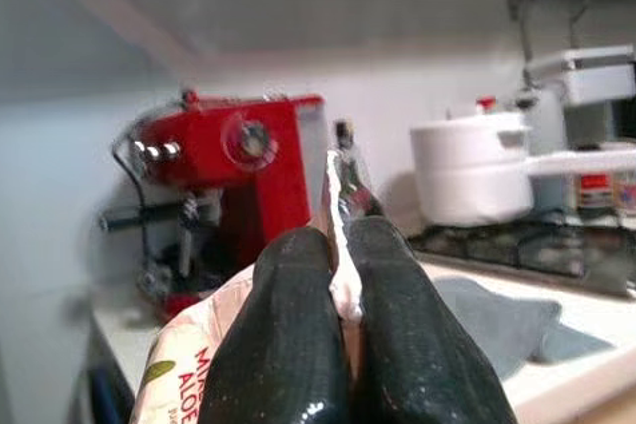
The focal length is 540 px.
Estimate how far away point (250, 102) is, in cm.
70.9
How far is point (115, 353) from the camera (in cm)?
63.8
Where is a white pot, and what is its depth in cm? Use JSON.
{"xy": [476, 170], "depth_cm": 85.0}
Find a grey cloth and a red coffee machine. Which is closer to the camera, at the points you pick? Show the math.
Grey cloth: at (517, 332), depth ≈ 48.7 cm
Red coffee machine: at (229, 151), depth ≈ 67.0 cm
Compare the depths: 48.7 < 67.0
Answer: grey cloth
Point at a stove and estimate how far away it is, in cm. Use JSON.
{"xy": [535, 257], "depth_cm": 73.7}
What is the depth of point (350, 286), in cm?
6.9
